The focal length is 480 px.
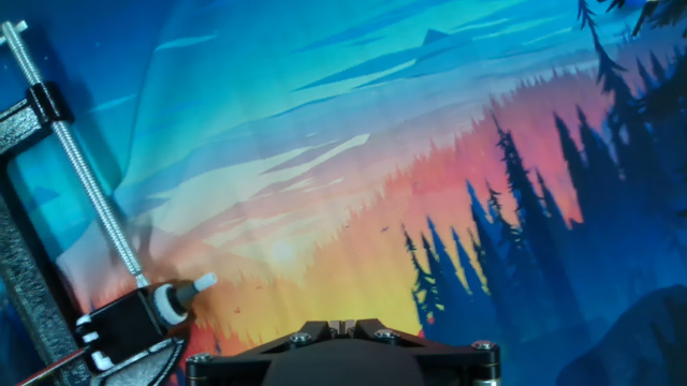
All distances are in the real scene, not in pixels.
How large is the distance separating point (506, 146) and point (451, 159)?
4.8cm

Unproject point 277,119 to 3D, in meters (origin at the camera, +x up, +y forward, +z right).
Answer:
(0.071, 0.430, -0.062)

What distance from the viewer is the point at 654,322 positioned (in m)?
0.411

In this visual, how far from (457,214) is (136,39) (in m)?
0.327

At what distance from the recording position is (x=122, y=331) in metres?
0.361

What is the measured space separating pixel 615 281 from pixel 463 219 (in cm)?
13.8

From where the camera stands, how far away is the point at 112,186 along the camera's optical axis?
440mm

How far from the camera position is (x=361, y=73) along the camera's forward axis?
1.399 ft

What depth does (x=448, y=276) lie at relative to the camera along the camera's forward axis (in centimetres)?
42.5

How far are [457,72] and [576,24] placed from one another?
108mm

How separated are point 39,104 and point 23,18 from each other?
9.7 cm

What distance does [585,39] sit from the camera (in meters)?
0.415

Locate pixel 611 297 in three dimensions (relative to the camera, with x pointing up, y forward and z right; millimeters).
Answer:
(-83, 414, 225)

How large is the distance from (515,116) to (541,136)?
2.8cm

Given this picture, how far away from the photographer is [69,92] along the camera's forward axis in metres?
0.442

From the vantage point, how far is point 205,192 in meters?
0.434

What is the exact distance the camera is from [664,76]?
41.1 cm

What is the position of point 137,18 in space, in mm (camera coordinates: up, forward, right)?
(163, 438, -188)
